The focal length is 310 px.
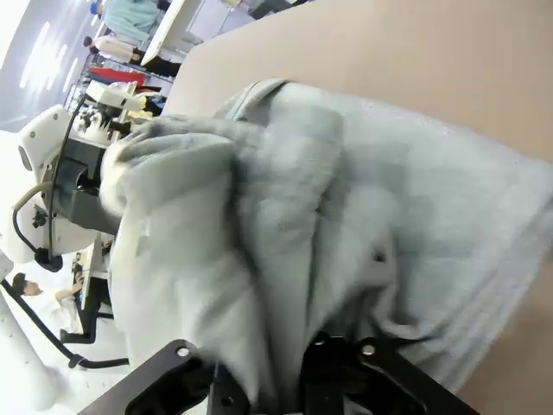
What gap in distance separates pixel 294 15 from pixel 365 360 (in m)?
0.323

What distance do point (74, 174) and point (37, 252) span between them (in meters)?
0.103

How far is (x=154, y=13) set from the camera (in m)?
2.913

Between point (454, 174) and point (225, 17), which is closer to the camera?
point (454, 174)

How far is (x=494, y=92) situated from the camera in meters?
0.115

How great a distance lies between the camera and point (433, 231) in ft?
0.432

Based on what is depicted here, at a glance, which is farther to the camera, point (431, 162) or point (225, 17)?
point (225, 17)

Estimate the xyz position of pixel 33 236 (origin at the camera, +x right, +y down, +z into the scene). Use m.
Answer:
(-0.262, 0.023, 0.265)

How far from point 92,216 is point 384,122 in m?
0.224

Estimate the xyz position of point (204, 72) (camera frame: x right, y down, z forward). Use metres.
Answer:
(-0.124, -0.245, 0.490)

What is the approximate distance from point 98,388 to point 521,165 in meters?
0.851

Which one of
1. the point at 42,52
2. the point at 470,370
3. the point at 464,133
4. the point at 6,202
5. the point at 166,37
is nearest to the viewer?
the point at 470,370

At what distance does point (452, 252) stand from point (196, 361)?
11.2 centimetres

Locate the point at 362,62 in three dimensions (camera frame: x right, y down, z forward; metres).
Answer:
(0.059, -0.105, 0.192)

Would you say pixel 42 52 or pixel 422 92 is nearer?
pixel 422 92

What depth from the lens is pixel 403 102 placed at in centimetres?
16.0

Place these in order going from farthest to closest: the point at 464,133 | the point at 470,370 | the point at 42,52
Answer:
the point at 42,52 → the point at 464,133 → the point at 470,370

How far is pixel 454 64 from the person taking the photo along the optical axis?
13.5 centimetres

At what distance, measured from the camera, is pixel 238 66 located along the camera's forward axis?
1.215ft

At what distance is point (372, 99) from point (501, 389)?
0.170 meters

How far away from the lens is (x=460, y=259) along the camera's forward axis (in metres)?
0.119

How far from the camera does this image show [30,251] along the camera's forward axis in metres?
0.267

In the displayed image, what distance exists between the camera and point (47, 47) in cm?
361.3
